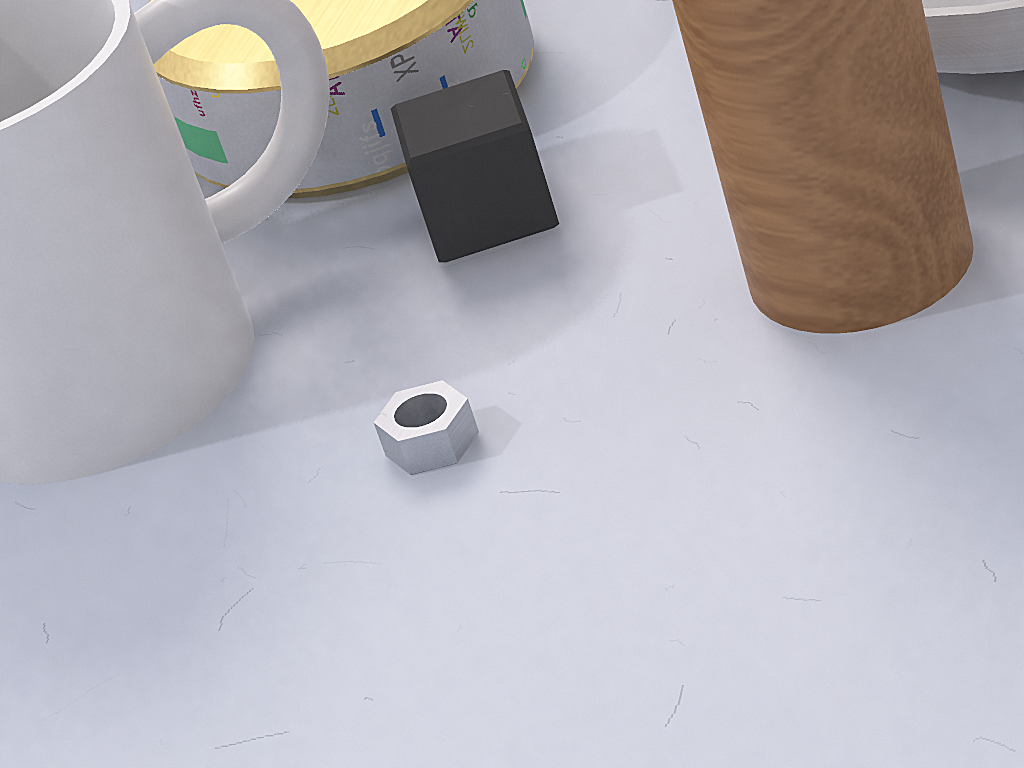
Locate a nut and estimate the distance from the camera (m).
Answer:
[426, 427], 0.570 m

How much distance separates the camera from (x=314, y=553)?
1.843 ft

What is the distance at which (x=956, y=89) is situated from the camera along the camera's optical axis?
2.073 feet

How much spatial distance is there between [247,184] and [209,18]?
39mm

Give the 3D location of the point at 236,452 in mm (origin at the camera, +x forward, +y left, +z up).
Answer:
(595, 54, -13)

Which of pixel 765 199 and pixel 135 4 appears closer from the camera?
pixel 765 199

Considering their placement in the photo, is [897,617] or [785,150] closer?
[897,617]

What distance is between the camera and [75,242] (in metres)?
0.575

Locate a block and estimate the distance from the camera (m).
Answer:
[474, 166], 0.617 m

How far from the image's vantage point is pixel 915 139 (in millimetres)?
556

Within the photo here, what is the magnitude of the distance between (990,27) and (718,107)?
68 millimetres

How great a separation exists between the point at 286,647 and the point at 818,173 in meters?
0.128

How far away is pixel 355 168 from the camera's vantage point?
656 mm

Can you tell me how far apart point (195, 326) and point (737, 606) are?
0.139 metres

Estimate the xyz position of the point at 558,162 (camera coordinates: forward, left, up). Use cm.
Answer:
(65.0, -1.0, 4.7)

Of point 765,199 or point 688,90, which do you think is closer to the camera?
point 765,199

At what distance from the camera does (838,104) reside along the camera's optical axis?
1.786 feet

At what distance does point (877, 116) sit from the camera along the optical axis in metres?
0.548

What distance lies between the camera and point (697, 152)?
25.15 inches
